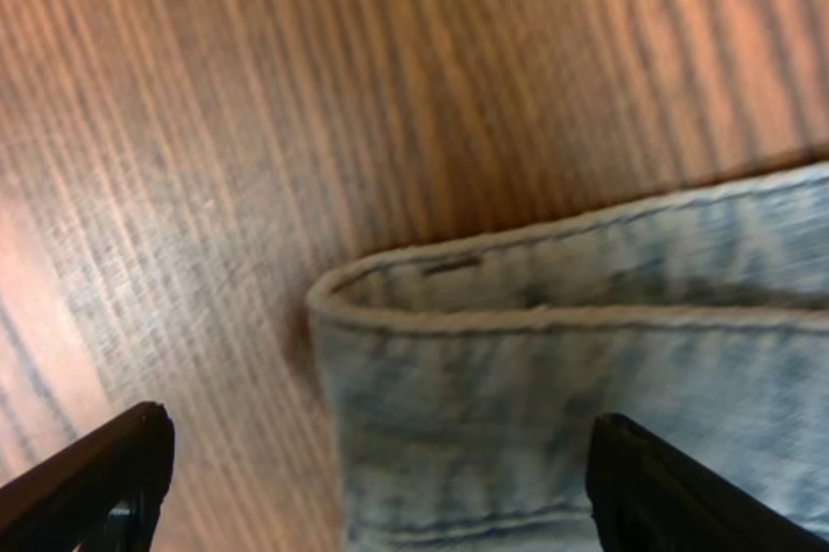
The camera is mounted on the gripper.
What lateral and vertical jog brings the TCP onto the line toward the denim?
right by 6.7 centimeters, up by 1.1 centimeters
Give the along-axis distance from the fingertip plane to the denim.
2.2 centimeters
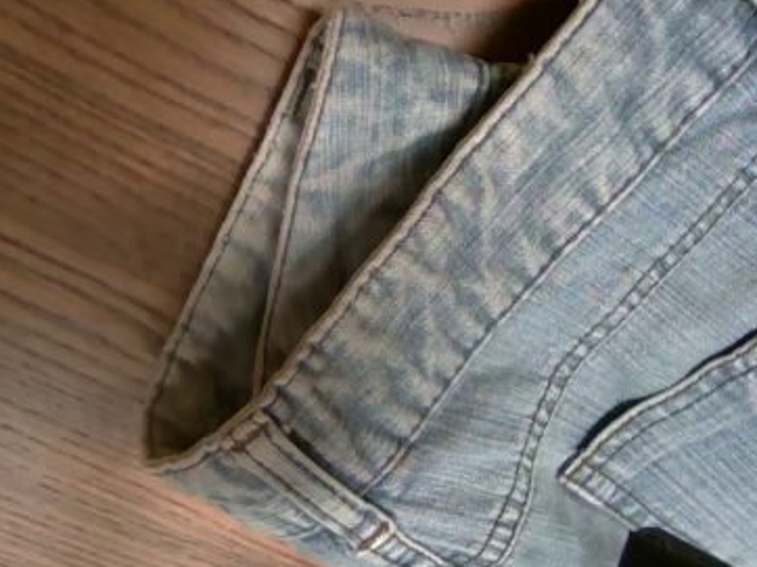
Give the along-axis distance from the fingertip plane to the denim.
10.9 centimeters
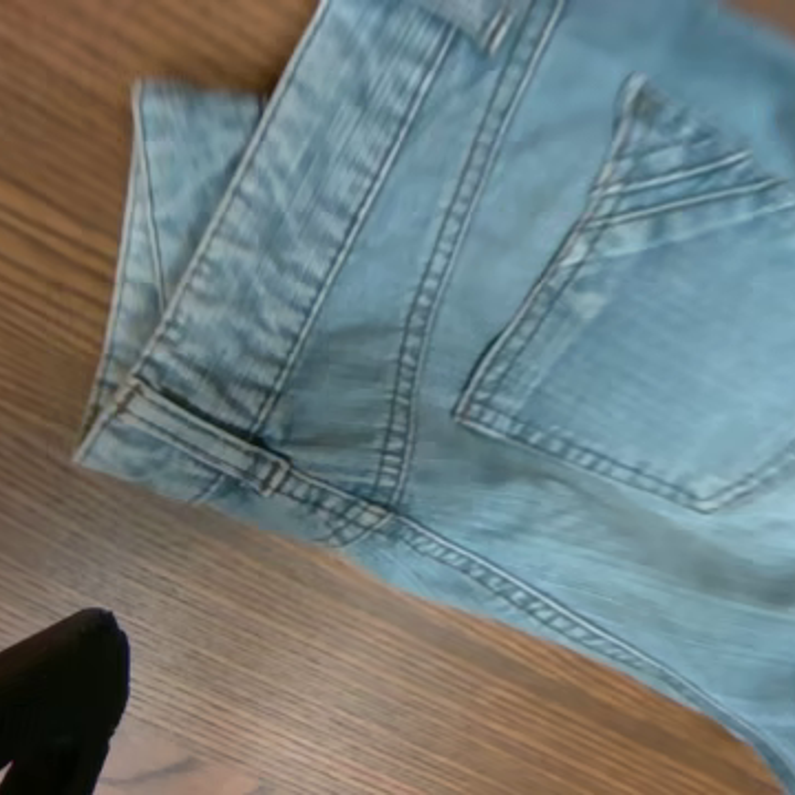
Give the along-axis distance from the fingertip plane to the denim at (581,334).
18.4 centimeters
